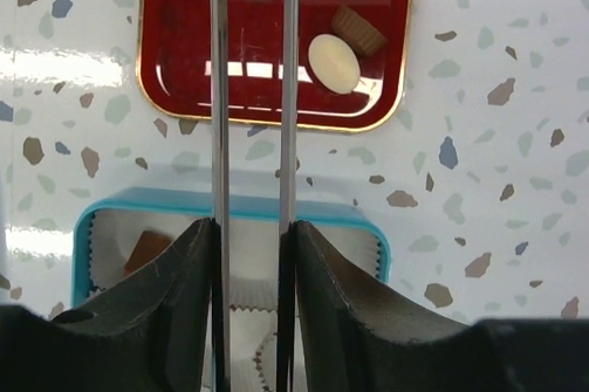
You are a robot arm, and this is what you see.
Determine if the paper cup at (111,234) sits right or left of the teal box at (342,220) in the picture. Return JSON. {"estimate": "left"}
hey, in this photo is the teal box at (342,220) on the left or right side of the red tray at (166,64)? Return JSON. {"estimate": "right"}
Considering only the image's vertical axis, to reach the teal box at (342,220), which way does the red tray at (166,64) need to move? Return JSON. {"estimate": "down"}
Vertically in the frame, which direction is the red tray at (166,64) from the paper cup at (111,234): down or up? Return JSON. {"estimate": "up"}
